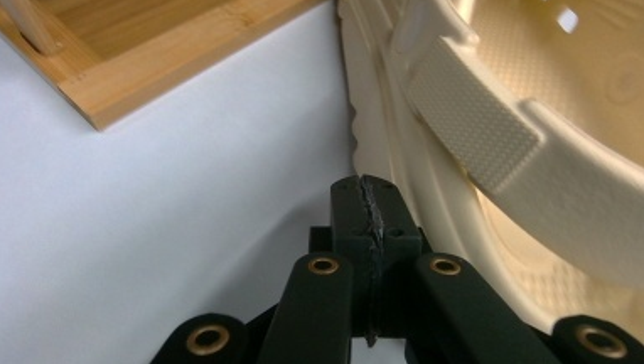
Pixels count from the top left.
**Give me the depth of the surface at (17, 88). Roughly is fine. Answer in a sentence.**
From the lens, the surface at (17, 88) is about 14 cm away.

**Estimate how far the surface at (132, 19) lies from the textured heel strap at (467, 117) in the physical scene. Roughly is fine. Answer in a sentence.**
distance from the textured heel strap at (467, 117) to the surface at (132, 19) is roughly 16 cm

**Depth to the surface at (245, 53), please. Roughly is fine. Answer in a sentence.**
The distance from the camera to the surface at (245, 53) comes out to 17 cm.

**In this image, is the textured heel strap at (467, 117) over 19 cm away from the camera? Answer yes or no.**
no

